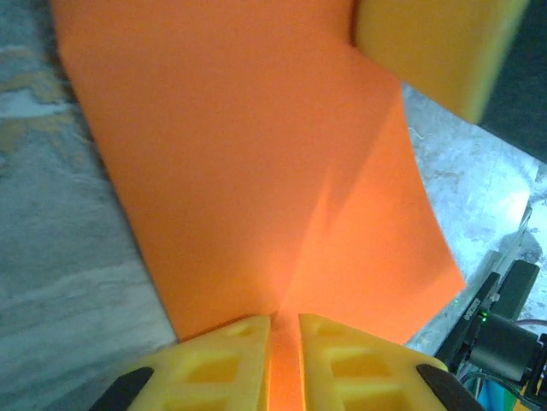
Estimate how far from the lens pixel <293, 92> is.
8.1 cm

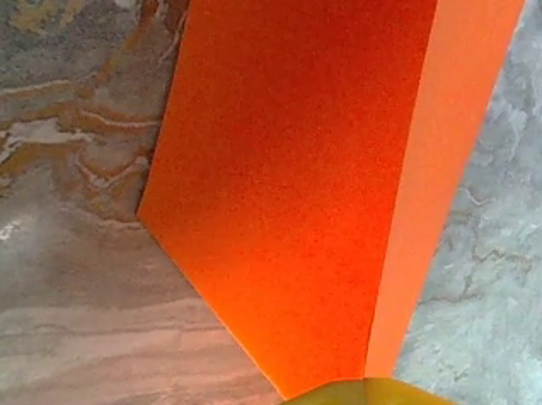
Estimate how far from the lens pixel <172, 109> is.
10.1 cm

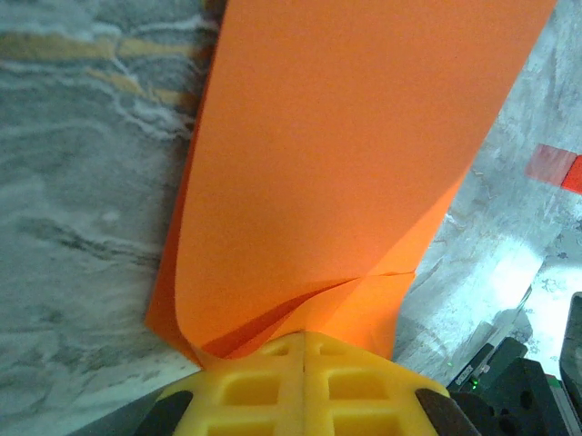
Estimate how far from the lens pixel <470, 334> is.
31.8 cm

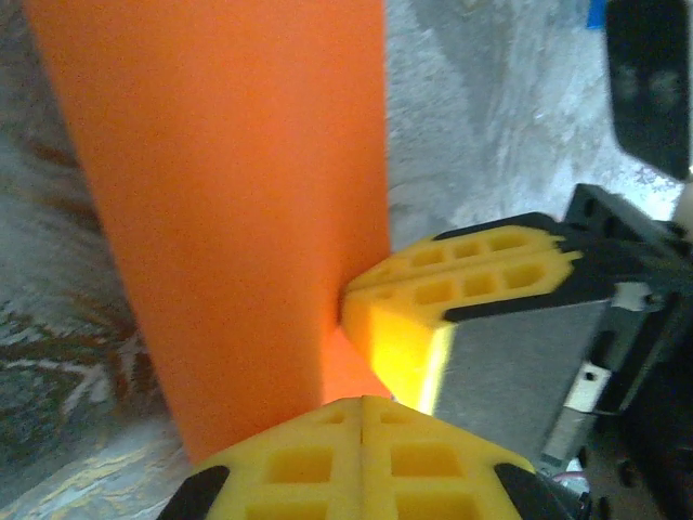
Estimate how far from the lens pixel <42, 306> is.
6.9 cm

